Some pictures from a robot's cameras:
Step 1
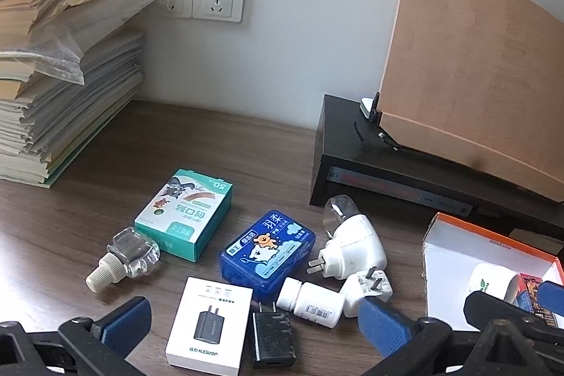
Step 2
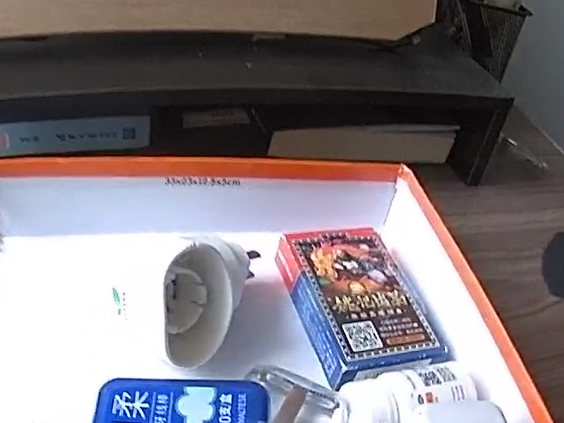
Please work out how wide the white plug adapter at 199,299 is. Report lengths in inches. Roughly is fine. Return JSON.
{"result_in": 2}
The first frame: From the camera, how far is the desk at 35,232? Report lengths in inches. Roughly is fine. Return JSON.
{"result_in": 13}
